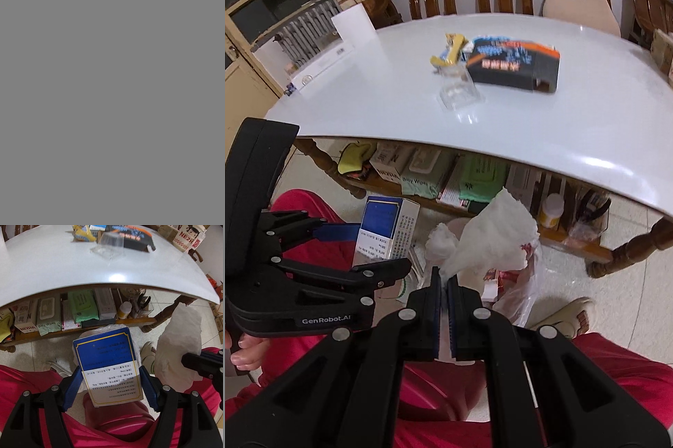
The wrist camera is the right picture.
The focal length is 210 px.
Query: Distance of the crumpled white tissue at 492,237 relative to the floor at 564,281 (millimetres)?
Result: About 551 millimetres.
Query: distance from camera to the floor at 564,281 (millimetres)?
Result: About 550 millimetres.
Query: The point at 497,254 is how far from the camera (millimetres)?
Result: About 129 millimetres.
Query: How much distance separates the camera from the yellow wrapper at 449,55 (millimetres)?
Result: About 190 millimetres.
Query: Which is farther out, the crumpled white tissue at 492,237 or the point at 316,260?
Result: The point at 316,260.
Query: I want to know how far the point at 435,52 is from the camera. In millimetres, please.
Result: About 248 millimetres.
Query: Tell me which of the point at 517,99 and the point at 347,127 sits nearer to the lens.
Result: The point at 517,99.
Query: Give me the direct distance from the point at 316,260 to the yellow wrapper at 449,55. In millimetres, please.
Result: About 310 millimetres.
